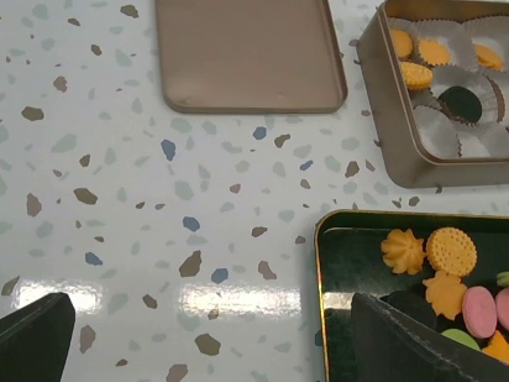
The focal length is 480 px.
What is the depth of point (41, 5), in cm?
46.1
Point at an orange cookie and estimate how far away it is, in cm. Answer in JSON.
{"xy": [452, 255], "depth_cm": 43.6}
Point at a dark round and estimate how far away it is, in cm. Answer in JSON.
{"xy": [460, 100], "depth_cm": 50.1}
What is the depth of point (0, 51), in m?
0.436
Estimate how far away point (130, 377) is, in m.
0.365
